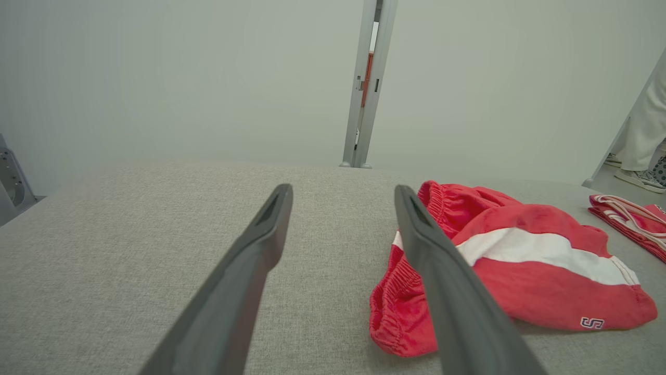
(1) which is deeper the point at [418, 337] or the point at [270, 75]
Solution: point at [270, 75]
(2) Give me the range from the camera to the point at [270, 82]. [centimetres]
Solution: 69
(3) please estimate depth for the point at [138, 354]
[centimetres]
Solution: 17
